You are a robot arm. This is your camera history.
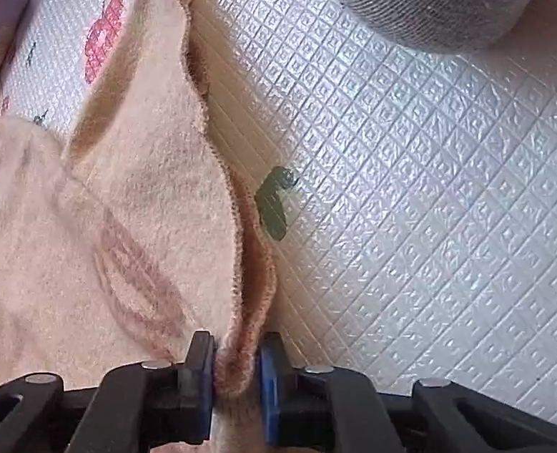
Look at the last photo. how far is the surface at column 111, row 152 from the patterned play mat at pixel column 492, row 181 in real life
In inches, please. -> Approximately 6.9 in
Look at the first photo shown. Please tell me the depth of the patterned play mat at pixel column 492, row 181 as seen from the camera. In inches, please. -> Approximately 5.0 in
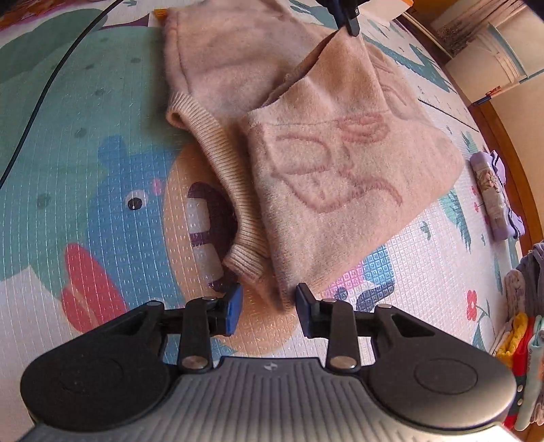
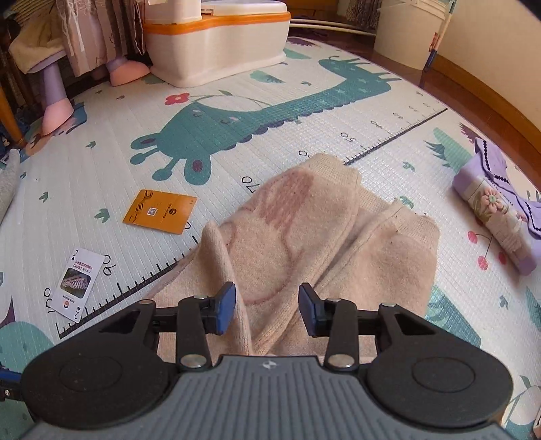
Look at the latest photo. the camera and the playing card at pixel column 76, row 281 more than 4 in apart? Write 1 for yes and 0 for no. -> 1
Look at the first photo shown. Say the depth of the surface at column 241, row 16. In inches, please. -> Approximately 8.3 in
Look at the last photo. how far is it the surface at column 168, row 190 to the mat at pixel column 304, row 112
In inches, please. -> Approximately 11.6 in
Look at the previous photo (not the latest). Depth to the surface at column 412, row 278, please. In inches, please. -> Approximately 9.7 in
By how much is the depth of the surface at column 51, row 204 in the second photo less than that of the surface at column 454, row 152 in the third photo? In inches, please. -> 11.5 in
